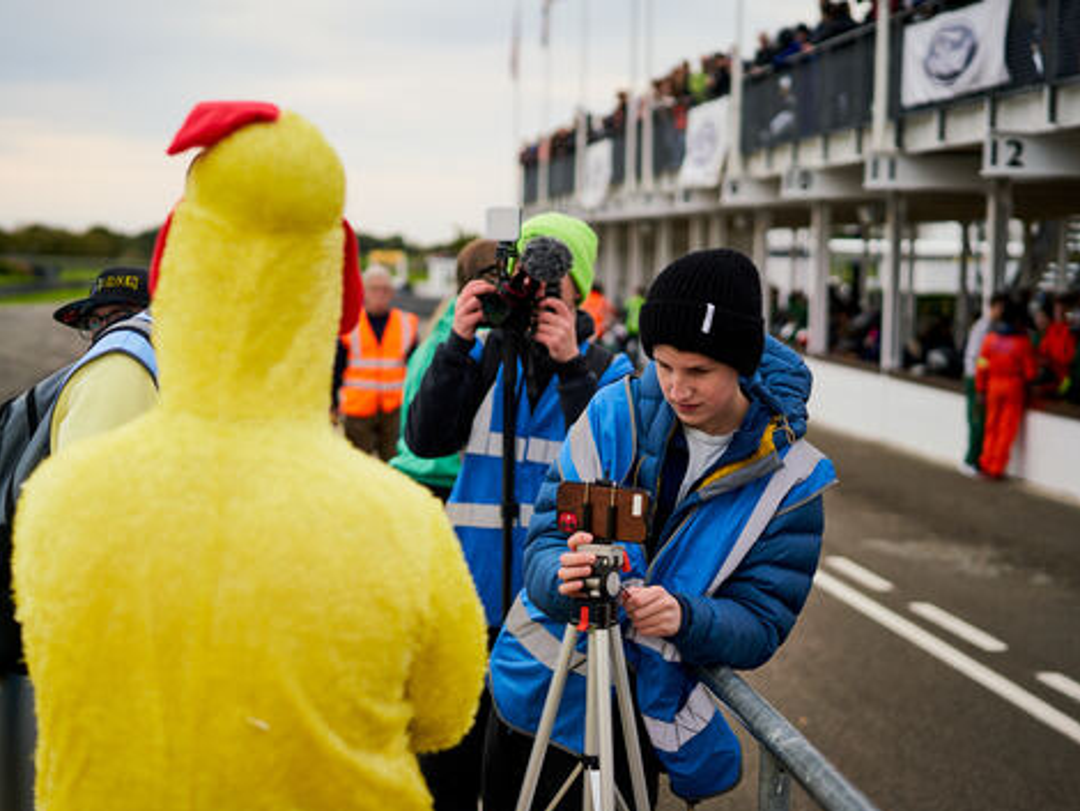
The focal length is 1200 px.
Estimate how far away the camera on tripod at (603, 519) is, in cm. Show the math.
Edges: (557, 514), (649, 514)
Real size: about 18.4 cm
Size in pixels = 649 - 557 = 92 px
Distance from the camera = focal length * real size / size in pixels = 1200 * 18.4 / 92 = 240.0 cm
